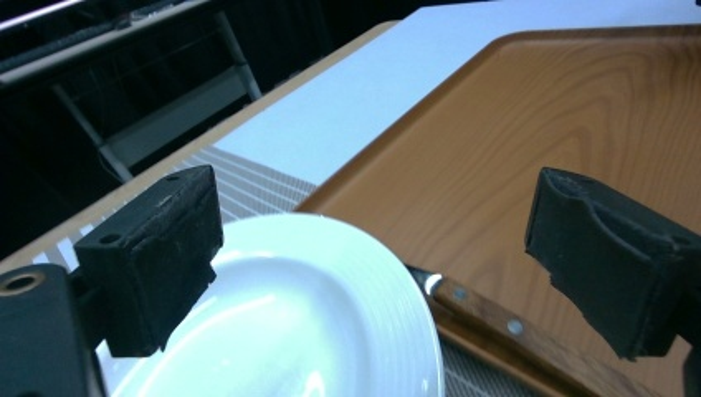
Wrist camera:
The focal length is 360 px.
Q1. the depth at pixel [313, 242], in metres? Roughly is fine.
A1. About 0.21 metres

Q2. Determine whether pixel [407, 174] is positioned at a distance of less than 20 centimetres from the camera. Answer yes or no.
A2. No

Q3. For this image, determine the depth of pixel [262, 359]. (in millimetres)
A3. About 187 millimetres

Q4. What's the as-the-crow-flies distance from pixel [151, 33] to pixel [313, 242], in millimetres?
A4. About 1298 millimetres

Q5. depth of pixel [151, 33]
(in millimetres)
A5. About 1183 millimetres

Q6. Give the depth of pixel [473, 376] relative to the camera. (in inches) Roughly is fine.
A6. About 6 inches

